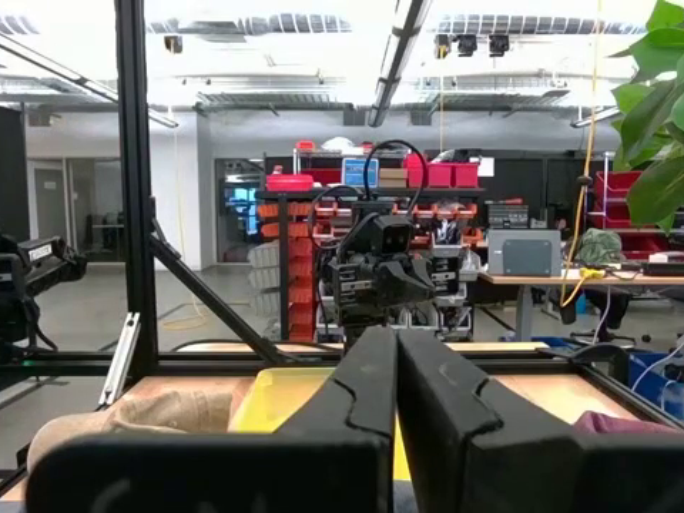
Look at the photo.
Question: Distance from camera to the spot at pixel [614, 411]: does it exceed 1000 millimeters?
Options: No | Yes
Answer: No

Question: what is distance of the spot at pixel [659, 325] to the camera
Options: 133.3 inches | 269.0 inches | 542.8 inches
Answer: 133.3 inches

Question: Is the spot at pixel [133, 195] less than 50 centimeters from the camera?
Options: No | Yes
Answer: No

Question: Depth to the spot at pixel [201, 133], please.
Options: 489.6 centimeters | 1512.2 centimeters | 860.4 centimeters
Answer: 489.6 centimeters

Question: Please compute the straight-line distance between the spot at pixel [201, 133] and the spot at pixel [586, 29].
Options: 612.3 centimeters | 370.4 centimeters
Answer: 370.4 centimeters

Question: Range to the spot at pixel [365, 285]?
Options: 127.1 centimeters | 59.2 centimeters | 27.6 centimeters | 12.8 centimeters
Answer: 59.2 centimeters

